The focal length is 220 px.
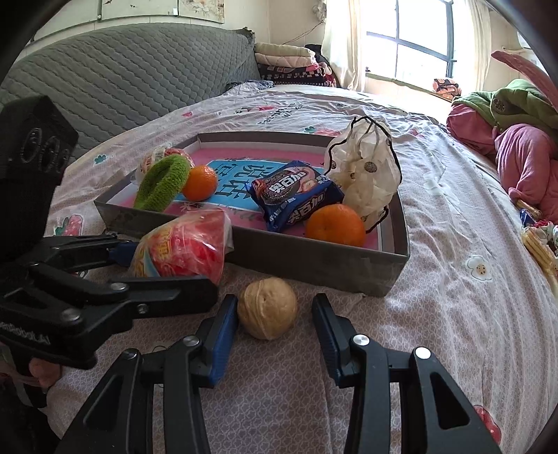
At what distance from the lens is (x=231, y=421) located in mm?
79

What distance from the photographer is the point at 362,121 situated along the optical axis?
144 millimetres

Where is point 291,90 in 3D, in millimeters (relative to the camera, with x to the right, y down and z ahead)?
(89, -926, 1044)

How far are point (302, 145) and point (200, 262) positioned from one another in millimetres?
257

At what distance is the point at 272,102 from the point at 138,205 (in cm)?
62.6

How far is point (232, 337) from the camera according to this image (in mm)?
101

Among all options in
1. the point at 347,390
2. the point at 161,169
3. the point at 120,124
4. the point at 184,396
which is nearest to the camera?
the point at 184,396

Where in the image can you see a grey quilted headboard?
(122, 79)

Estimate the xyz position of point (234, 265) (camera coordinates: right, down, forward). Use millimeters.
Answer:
(-30, 15, 148)

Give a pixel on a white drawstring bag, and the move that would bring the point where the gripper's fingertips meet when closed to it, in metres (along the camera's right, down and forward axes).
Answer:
[366, 174], offset (0.059, -0.084, 0.002)

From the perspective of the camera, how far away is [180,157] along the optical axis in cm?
17.1

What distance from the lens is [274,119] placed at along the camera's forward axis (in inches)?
18.08

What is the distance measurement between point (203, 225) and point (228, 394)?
0.307 ft

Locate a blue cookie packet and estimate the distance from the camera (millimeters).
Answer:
(293, 195), 151 millimeters

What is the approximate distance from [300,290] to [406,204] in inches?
6.49

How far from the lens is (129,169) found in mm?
302

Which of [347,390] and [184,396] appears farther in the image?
[347,390]

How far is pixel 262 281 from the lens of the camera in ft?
0.37

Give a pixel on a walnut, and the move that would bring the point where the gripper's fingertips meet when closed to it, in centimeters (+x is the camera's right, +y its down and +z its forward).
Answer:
(268, 306), offset (-0.5, -0.7, -2.9)

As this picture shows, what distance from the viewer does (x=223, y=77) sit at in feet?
3.38

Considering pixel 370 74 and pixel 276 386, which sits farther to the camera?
pixel 370 74

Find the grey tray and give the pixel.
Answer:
(314, 258)
